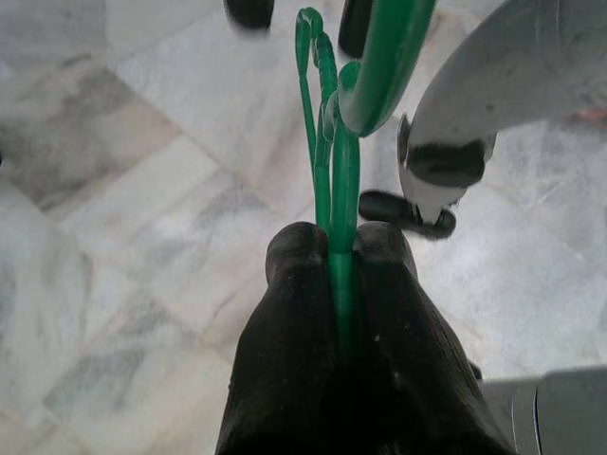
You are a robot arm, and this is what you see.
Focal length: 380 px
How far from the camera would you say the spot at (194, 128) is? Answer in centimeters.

approximately 78.4cm

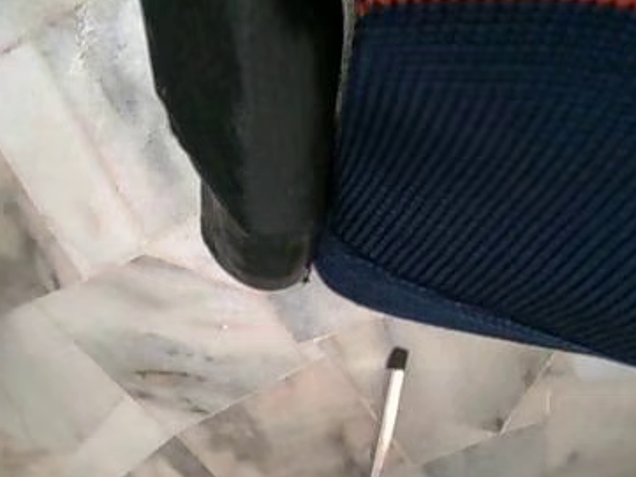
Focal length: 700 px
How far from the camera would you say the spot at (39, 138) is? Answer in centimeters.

approximately 86.1cm

